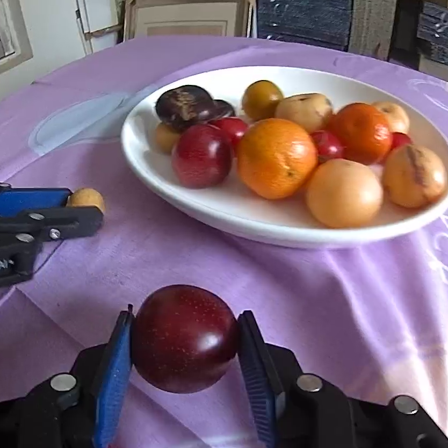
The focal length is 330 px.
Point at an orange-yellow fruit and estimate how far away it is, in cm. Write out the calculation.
Location: (276, 155)
Edges: (244, 135), (306, 180)
Size in the image = sqrt((306 - 244)**2 + (180 - 135)**2) = 77 px
Actual size ~ 4.3 cm
Depth = focal length * actual size / size in the image = 330 * 4.3 / 77 = 18.4 cm
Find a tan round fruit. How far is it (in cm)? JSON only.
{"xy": [342, 194], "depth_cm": 16.1}
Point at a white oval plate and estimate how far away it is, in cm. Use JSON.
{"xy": [240, 221], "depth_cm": 14.8}
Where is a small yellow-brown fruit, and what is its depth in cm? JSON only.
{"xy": [85, 196], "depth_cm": 20.1}
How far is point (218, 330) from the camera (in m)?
0.108
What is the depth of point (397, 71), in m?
0.428
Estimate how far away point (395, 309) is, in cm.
14.2
